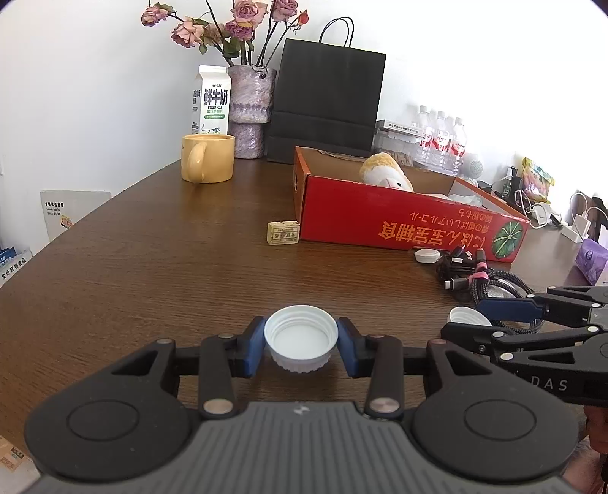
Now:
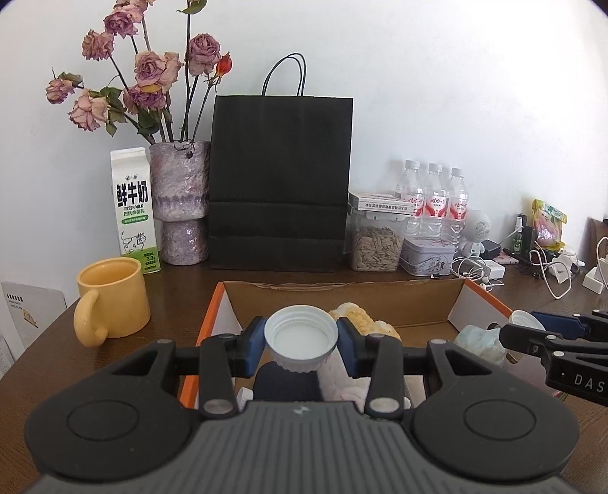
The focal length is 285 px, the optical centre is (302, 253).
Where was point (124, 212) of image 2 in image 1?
[207, 110]
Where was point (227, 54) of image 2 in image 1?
[305, 11]
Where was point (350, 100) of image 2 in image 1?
[384, 55]
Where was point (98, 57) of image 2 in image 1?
out of view
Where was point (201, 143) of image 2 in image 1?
[271, 70]
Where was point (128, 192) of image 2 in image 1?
[213, 95]
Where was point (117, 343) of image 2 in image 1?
[211, 185]
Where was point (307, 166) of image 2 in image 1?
[349, 95]
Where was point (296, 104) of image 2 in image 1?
[344, 52]
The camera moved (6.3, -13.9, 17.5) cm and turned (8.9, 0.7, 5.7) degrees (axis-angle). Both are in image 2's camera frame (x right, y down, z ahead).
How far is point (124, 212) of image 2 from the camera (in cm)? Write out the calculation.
In image 1: (207, 110)
Lens distortion: too large to triangulate
Depth by eye ≈ 42.3 cm
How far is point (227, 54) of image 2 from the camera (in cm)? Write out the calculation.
In image 1: (305, 11)
Lens distortion: too large to triangulate
Depth by eye ≈ 32.8 cm
